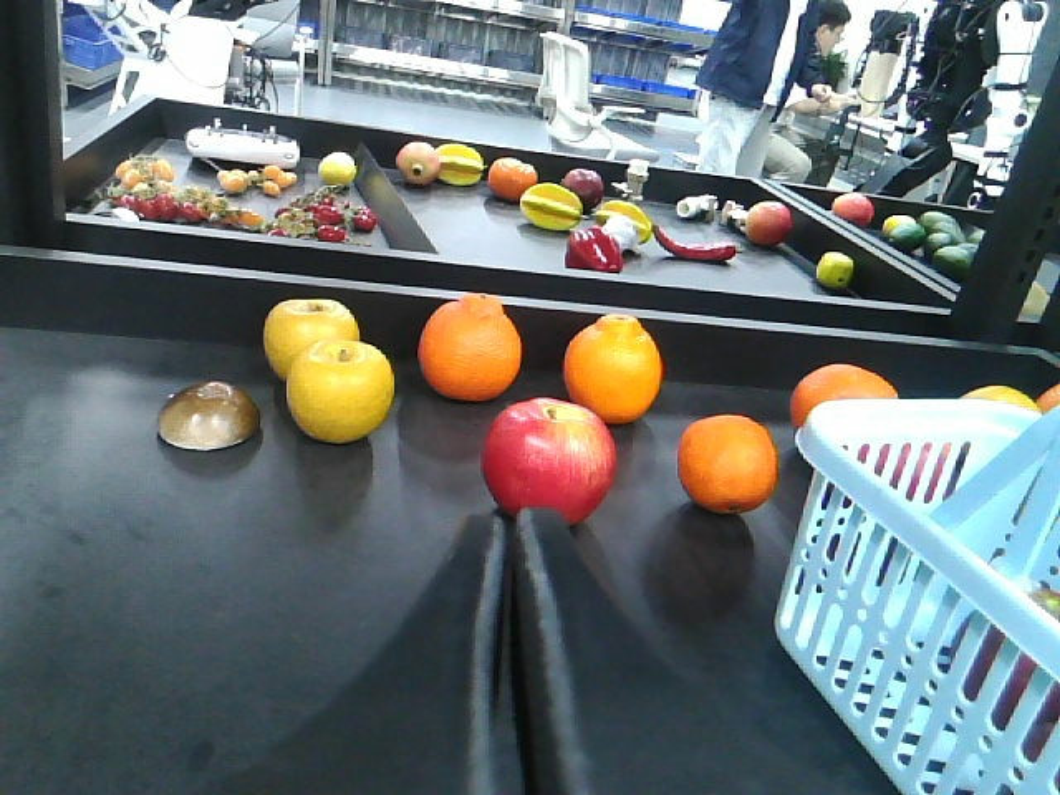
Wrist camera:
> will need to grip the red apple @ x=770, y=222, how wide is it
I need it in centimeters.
7.8
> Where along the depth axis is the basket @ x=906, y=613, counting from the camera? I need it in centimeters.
40.9
